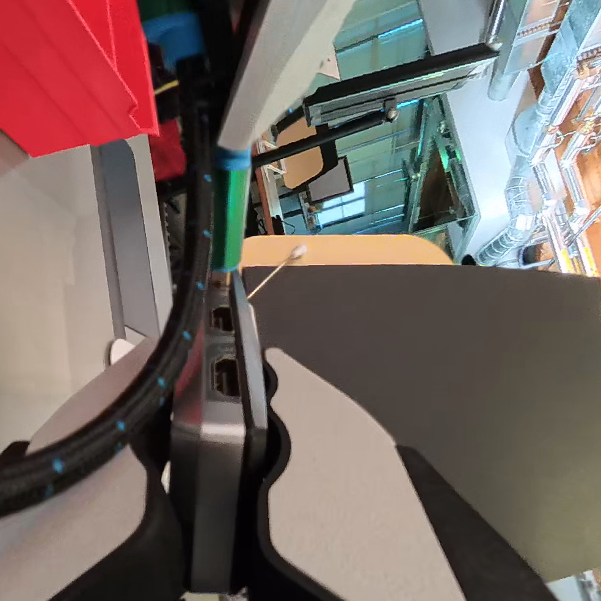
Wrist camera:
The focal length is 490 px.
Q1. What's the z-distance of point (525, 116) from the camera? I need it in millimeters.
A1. 5341 mm.

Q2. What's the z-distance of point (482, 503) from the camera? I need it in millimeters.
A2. 417 mm.

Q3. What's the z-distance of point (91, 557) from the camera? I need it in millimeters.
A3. 60 mm.

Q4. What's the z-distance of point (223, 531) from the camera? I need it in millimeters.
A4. 85 mm.

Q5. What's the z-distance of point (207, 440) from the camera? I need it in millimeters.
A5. 81 mm.

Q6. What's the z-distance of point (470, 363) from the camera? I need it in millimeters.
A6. 474 mm.

